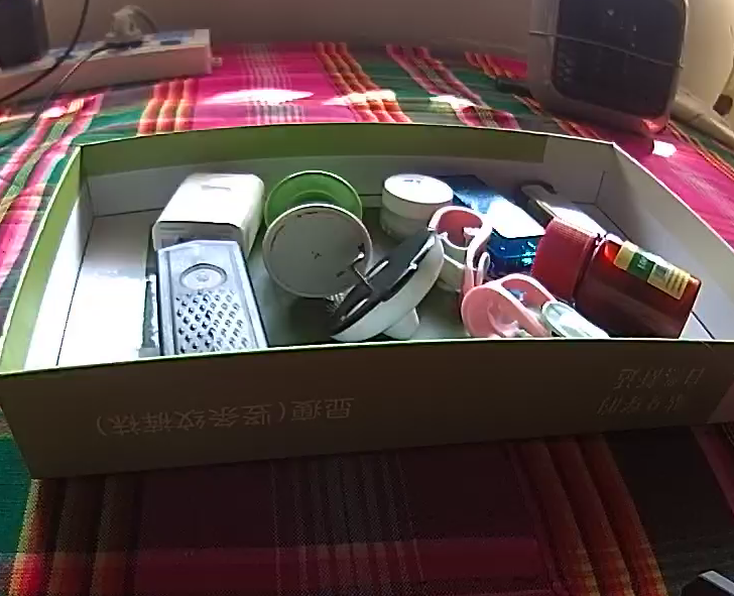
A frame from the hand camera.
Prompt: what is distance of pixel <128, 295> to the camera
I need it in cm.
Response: ~20.3 centimetres.

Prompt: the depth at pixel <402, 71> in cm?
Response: ~50.0 centimetres.

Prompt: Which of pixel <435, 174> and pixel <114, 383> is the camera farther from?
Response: Pixel <435, 174>.

